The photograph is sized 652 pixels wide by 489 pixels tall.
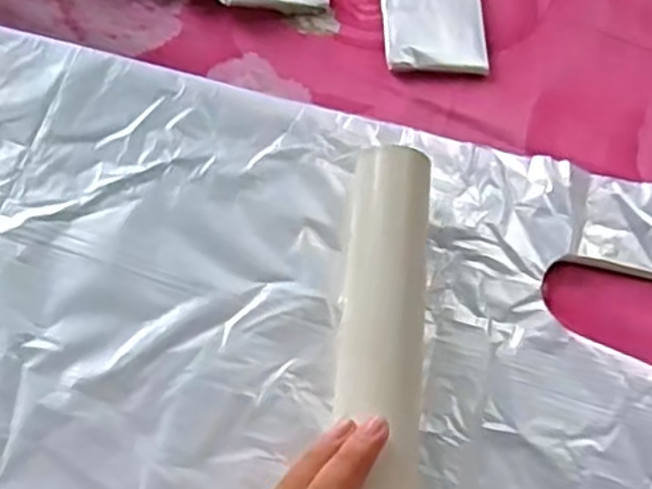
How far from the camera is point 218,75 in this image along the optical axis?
442mm

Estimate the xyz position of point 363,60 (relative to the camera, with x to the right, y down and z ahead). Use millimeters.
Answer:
(23, -112, 455)

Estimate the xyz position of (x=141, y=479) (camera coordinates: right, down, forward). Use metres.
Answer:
(-0.083, 0.104, 0.351)

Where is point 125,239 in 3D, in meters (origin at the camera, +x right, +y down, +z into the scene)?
(-0.103, -0.003, 0.394)

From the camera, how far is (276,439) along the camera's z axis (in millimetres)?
360

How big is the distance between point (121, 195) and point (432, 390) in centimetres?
18.8

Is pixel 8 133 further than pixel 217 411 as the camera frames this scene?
Yes

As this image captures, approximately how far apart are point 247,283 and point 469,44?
0.204 metres

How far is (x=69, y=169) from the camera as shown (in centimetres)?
40.6

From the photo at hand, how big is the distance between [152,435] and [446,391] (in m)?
0.141

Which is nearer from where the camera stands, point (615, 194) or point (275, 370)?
point (275, 370)

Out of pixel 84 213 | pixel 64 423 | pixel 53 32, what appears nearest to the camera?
pixel 64 423

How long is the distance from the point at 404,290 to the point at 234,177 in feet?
0.377

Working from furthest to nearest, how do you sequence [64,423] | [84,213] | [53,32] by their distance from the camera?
[53,32]
[84,213]
[64,423]

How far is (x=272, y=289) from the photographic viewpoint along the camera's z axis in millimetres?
389

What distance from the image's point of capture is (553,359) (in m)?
0.385

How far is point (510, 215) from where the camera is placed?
1.360 ft

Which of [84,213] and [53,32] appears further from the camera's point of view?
[53,32]

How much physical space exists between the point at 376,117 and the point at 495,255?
10.5 centimetres

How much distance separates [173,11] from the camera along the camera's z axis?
0.458 metres

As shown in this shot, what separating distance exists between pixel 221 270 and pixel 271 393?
6.7cm

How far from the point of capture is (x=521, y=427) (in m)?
0.372

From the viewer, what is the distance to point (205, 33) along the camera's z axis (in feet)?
1.493
